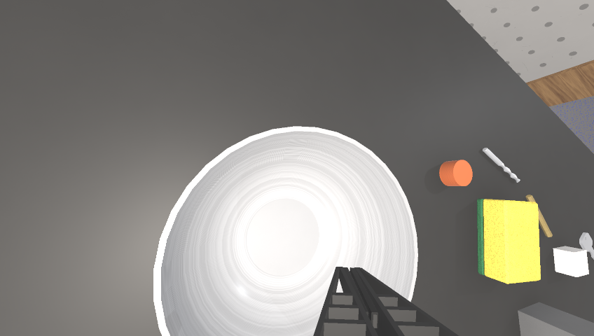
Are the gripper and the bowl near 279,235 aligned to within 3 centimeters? no
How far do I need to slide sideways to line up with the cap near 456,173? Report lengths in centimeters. 14.8 centimeters right
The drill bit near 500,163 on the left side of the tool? no
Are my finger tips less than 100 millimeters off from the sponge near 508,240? no
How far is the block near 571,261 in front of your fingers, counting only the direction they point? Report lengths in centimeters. around 18.9 centimeters
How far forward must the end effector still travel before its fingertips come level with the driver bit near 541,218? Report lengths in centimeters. around 19.4 centimeters
